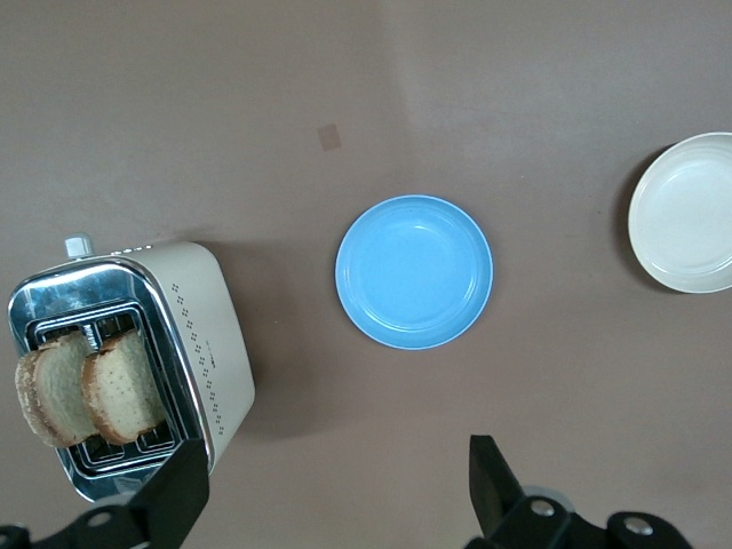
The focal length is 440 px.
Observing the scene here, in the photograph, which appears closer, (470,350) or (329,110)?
(329,110)

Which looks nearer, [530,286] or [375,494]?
[530,286]

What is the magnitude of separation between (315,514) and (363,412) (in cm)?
17.6

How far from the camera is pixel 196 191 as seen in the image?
1.864 feet

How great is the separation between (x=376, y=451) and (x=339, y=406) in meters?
0.086

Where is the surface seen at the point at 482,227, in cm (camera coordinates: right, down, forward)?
(14.6, -6.8, 57.4)

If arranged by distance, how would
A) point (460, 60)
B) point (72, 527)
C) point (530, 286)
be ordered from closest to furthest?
point (72, 527)
point (460, 60)
point (530, 286)

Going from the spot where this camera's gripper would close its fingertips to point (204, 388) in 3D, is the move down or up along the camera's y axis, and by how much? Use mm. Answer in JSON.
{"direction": "down", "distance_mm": 48}

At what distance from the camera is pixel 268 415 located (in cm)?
62.0

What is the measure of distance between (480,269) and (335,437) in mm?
309

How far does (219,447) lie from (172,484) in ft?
1.224

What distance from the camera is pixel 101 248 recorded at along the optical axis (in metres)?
0.582

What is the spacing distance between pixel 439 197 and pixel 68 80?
0.487 metres

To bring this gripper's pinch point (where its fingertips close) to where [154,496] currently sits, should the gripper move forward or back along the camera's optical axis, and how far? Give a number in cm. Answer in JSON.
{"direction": "back", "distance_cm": 5.0}

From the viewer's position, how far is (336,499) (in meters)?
0.642

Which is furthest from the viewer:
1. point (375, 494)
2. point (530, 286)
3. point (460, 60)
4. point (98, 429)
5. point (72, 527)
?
point (375, 494)

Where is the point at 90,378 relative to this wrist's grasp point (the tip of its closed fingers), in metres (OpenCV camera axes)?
(-0.232, 0.024, 0.219)

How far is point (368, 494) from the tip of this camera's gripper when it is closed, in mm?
538

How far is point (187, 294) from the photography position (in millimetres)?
459

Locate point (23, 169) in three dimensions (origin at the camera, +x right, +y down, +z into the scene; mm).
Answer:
(-445, -141, 565)

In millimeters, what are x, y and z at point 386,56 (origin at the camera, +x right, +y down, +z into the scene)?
(20, -272, 539)

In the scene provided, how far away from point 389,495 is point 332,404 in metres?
0.164

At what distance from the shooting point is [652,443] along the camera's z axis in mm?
623

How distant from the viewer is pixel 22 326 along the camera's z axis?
0.414 meters

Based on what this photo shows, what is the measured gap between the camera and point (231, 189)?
568mm

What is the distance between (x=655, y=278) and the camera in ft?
1.852

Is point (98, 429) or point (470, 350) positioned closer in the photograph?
point (98, 429)
